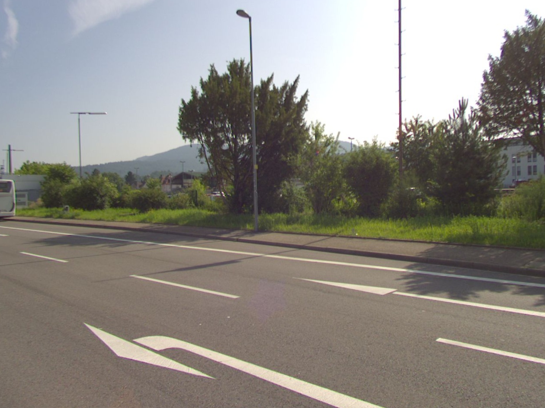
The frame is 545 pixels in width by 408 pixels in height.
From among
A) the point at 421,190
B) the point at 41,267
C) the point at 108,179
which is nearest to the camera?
the point at 41,267

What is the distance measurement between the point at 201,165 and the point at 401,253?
14.7m

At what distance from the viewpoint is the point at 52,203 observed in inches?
1699

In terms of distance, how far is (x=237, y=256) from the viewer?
36.3 ft

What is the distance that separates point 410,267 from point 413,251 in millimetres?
1610

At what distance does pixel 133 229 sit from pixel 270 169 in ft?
23.5

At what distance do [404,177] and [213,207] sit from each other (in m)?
14.5

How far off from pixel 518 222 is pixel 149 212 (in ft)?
71.7

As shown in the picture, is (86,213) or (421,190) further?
(86,213)

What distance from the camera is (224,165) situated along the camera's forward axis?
2226 centimetres

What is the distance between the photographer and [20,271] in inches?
363

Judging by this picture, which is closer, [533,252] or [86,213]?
[533,252]

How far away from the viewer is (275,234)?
50.3ft

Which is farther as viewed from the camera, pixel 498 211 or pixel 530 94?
pixel 498 211

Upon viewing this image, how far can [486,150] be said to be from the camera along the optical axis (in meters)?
13.2

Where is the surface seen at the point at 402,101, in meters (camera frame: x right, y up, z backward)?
(5.16, 3.98, -16.96)

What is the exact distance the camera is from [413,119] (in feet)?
120

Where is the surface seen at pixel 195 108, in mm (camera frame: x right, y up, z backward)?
(-3611, 4416, -20347)

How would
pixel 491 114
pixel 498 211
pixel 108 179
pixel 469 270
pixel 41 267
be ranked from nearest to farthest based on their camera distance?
pixel 469 270, pixel 41 267, pixel 491 114, pixel 498 211, pixel 108 179

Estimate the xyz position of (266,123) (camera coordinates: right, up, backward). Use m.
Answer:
(-0.25, 3.33, -18.23)

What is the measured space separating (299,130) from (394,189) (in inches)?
268

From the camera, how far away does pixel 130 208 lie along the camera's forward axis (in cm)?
3404

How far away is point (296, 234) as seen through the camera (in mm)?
14734
